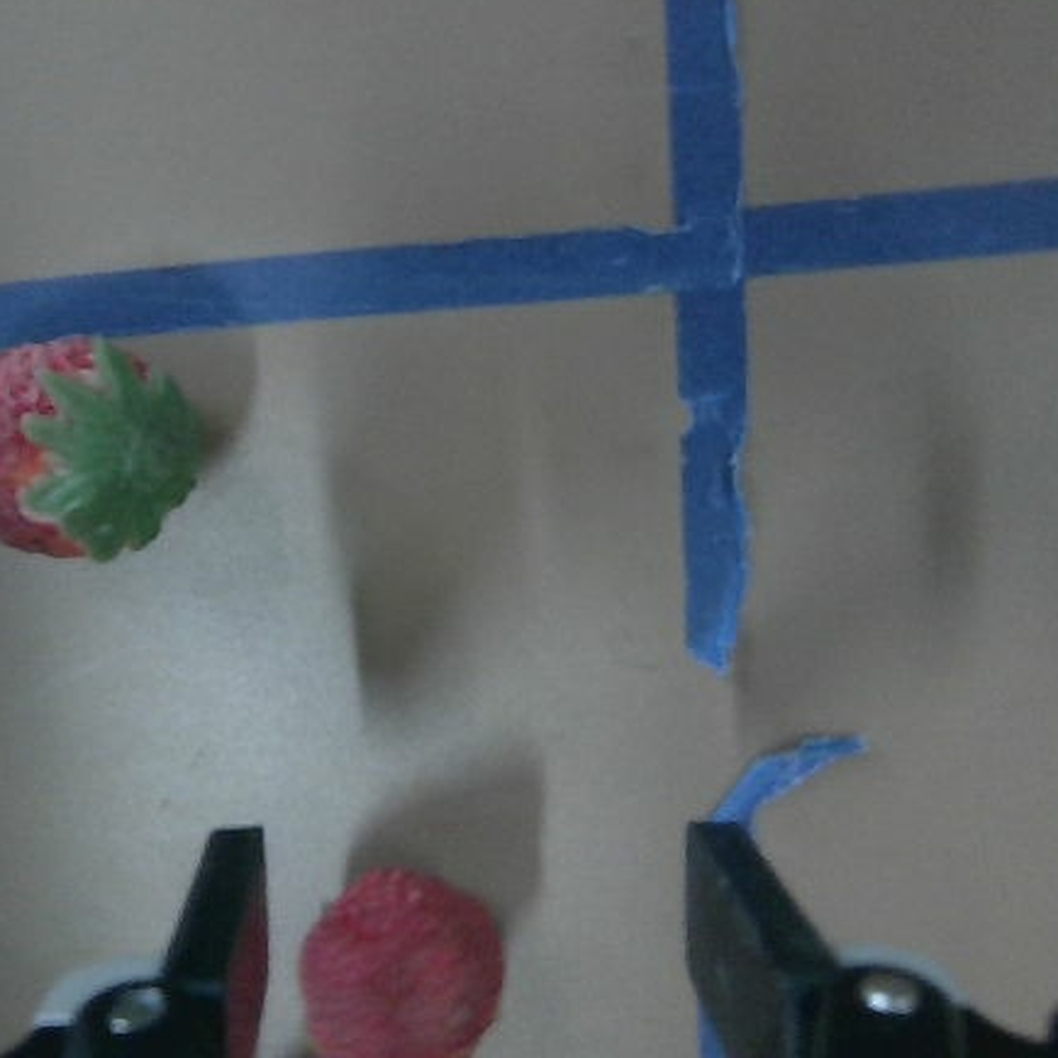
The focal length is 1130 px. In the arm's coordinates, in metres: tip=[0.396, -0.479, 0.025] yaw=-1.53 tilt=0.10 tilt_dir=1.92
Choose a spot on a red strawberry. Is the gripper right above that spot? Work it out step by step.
Red strawberry: at (401, 961)
Where the gripper would land: (477, 817)
Gap right in the picture ≈ -0.012 m
Gap up in the picture ≈ -0.017 m
Picture right, in the arm's axes = (cos(yaw), sin(yaw)) = (cos(-1.53), sin(-1.53)) = (0.041, -0.999)
Picture up, in the arm's axes = (-sin(yaw), cos(yaw)) = (0.999, 0.041)
Move = gap right × picture right + gap up × picture up = -0.012 × (0.041, -0.999) + (-0.017) × (0.999, 0.041) = (-0.017, 0.011) m
Goal = tip + move = (0.396, -0.479) + (-0.017, 0.011) = (0.379, -0.468) m
Length of the move = √((-0.017)² + 0.011²) = 0.02025 m
Lined up (within 0.02 m)? 0.02025 ≥ 0.02, so no
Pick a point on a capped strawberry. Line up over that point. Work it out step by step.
Capped strawberry: at (76, 452)
Where the gripper would land: (477, 817)
Gap right in the picture ≈ -0.050 m
Gap up in the picture ≈ 0.064 m
Picture right, in the arm's axes = (cos(yaw), sin(yaw)) = (cos(-1.53), sin(-1.53)) = (0.041, -0.999)
Picture up, in the arm's axes = (-sin(yaw), cos(yaw)) = (0.999, 0.041)
Move = gap right × picture right + gap up × picture up = -0.050 × (0.041, -0.999) + 0.064 × (0.999, 0.041) = (0.062, 0.053) m
Goal = tip + move = (0.396, -0.479) + (0.062, 0.053) = (0.458, -0.426) m
Length of the move = √(0.062² + 0.053²) = 0.082 m
Lined up already (within 0.02 m)? 0.082 ≥ 0.02, so no
